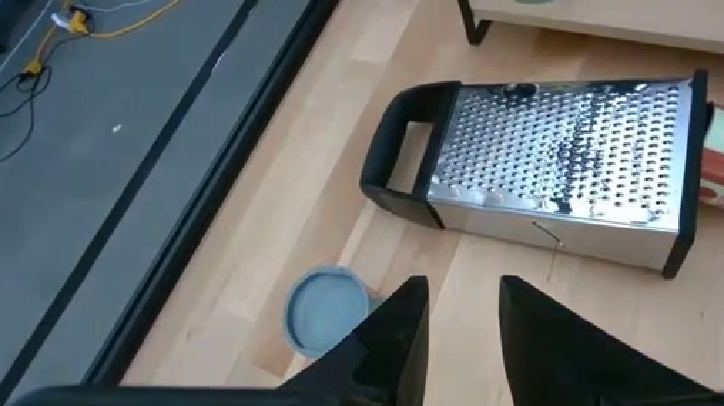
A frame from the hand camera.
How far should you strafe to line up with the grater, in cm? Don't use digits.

eight centimetres right

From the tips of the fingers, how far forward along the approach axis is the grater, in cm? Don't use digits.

twenty centimetres

